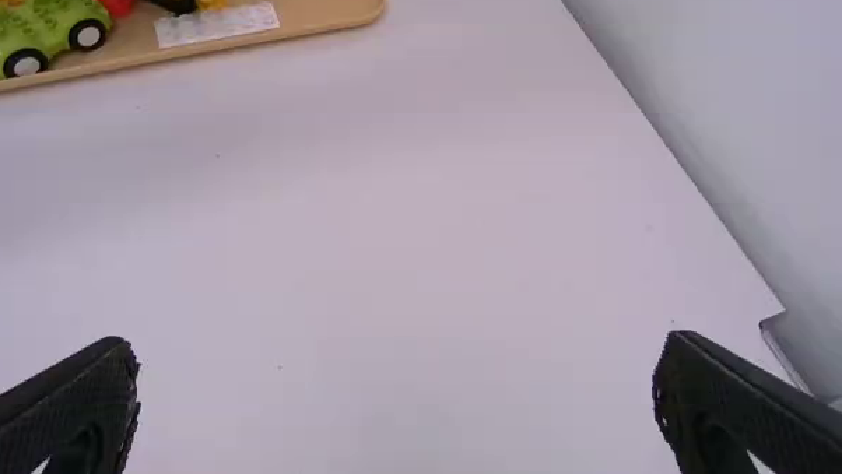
**Measure the gap from the fingertips to the green wheeled car.**
It's 423 millimeters.

